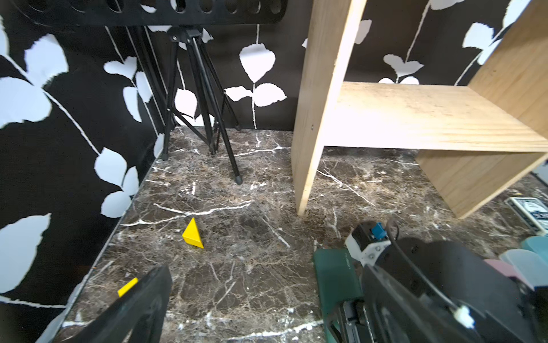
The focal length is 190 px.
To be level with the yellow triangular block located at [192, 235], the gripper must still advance 8.5 in.
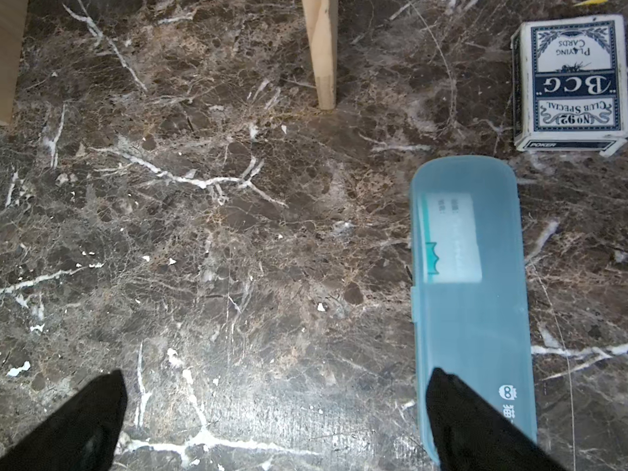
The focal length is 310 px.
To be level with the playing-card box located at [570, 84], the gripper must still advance 7.5 in.
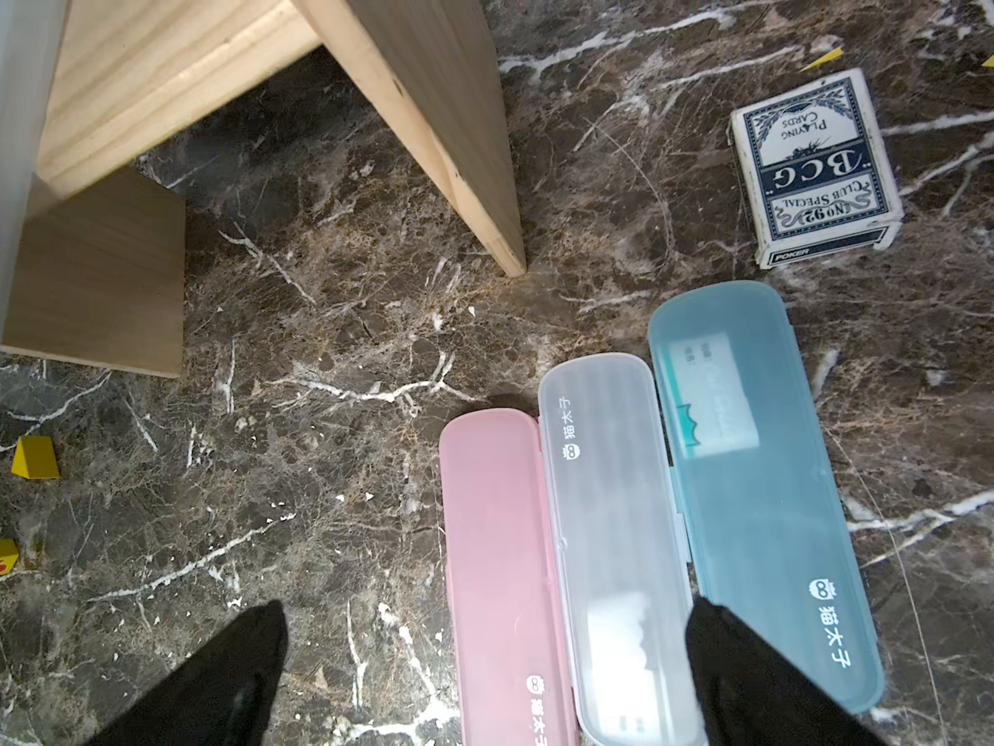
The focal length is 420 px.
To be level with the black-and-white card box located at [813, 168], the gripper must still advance 8.1 in.
